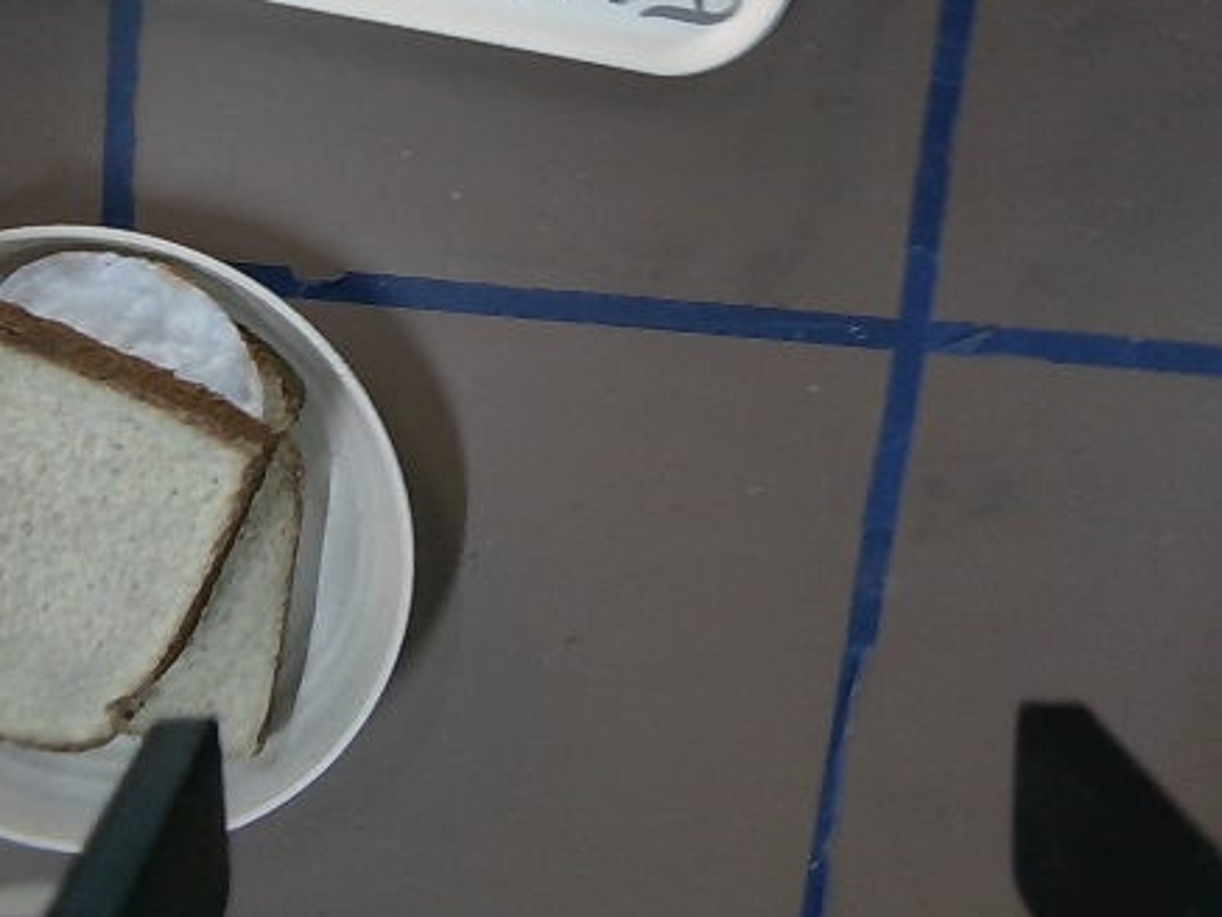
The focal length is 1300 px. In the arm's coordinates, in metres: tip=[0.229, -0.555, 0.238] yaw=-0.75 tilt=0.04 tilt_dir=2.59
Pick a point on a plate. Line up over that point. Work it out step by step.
Plate: at (362, 554)
Where the gripper would land: (585, 364)
Error right in the image: about -0.071 m
Error up in the image: about -0.059 m
Image right, in the arm's axes = (cos(yaw), sin(yaw)) = (cos(-0.75), sin(-0.75)) = (0.732, -0.682)
Image up, in the arm's axes = (-sin(yaw), cos(yaw)) = (0.682, 0.732)
Move = error right * image right + error up * image up = -0.071 * (0.732, -0.682) + (-0.059) * (0.682, 0.732) = (-0.092, 0.005) m
New position = tip + move = (0.229, -0.555) + (-0.092, 0.005) = (0.137, -0.550) m
Length of the move = sqrt((-0.092)^2 + 0.005^2) = 0.092 m
Already lined up (within 0.02 m)? 0.092 >= 0.02, so no
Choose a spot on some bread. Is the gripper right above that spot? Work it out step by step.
Bread: at (57, 543)
Where the gripper would land: (585, 364)
Error right in the image: about -0.154 m
Error up in the image: about -0.043 m
Image right, in the arm's axes = (cos(yaw), sin(yaw)) = (cos(-0.75), sin(-0.75)) = (0.732, -0.682)
Image up, in the arm's axes = (-sin(yaw), cos(yaw)) = (0.682, 0.732)
Move = error right * image right + error up * image up = -0.154 * (0.732, -0.682) + (-0.043) * (0.682, 0.732) = (-0.142, 0.074) m
New position = tip + move = (0.229, -0.555) + (-0.142, 0.074) = (0.087, -0.481) m
Length of the move = sqrt((-0.142)^2 + 0.074^2) = 0.160 m
Lined up (within 0.02 m)? 0.160 >= 0.02, so no
